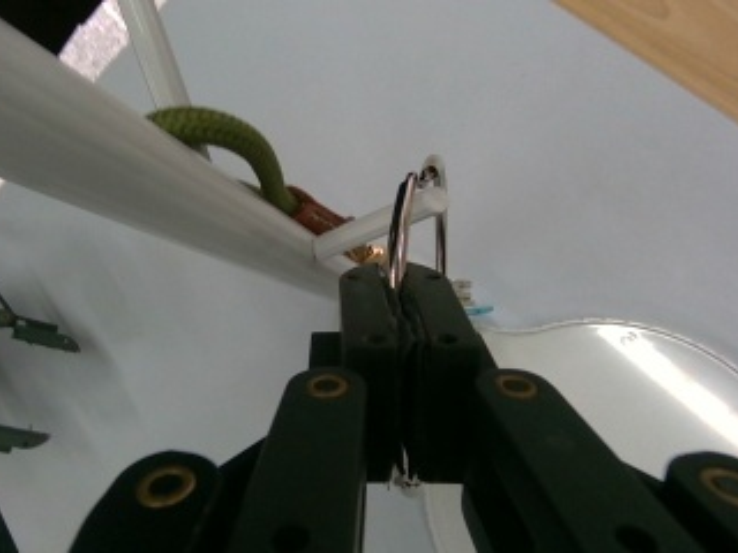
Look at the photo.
<question>in the picture how much farther away point (453, 86) is than the white side peg at (383, 220)
In centimetres, please.</question>
<answer>18.5 cm</answer>
<question>What's the z-distance of point (573, 365) from the camera? In centimetres, please.</question>
<answer>25.1 cm</answer>
<question>Which is farther away in this picture, point (354, 67) or point (310, 252)?</question>
<answer>point (354, 67)</answer>
<question>Quick check: how far is point (573, 365) from the white side peg at (383, 220)? In centimetres, please.</question>
<answer>17.3 cm</answer>
<question>Distance of point (354, 67) relative to point (35, 420)? In centimetres, please.</question>
<answer>33.7 cm</answer>
<question>How far off is point (146, 49) from whoever took this picture? In centimetres, please.</question>
<answer>10.6 cm</answer>
<question>What's the length of the vector from point (68, 231) to point (146, 49)? In centimetres, please.</question>
<answer>32.3 cm</answer>
